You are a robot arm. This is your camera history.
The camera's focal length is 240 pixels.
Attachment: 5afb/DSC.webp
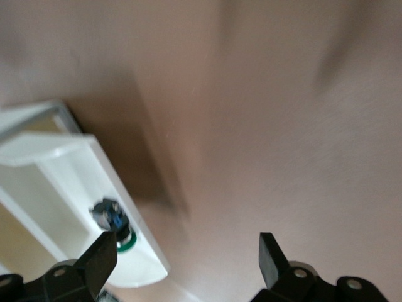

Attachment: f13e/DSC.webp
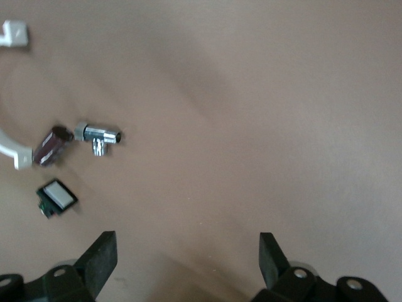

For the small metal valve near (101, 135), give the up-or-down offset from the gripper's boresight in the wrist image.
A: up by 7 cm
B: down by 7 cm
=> A
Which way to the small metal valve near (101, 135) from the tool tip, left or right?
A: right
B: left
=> B
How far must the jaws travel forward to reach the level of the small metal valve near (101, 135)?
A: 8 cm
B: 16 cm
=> B
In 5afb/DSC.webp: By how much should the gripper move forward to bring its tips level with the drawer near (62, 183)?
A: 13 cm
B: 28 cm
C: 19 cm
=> B
